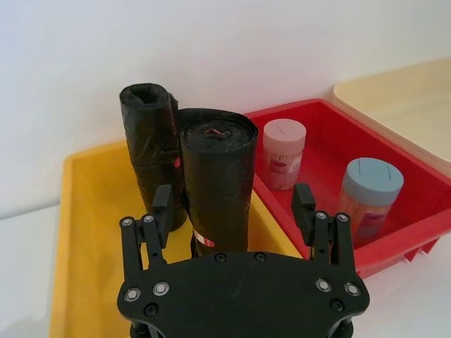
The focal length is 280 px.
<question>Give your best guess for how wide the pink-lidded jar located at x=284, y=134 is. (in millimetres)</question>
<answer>47 millimetres</answer>
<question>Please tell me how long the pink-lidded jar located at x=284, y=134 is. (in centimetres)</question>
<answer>9.4 centimetres</answer>
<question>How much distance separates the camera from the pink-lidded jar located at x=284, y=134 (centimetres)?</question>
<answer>33.8 centimetres</answer>
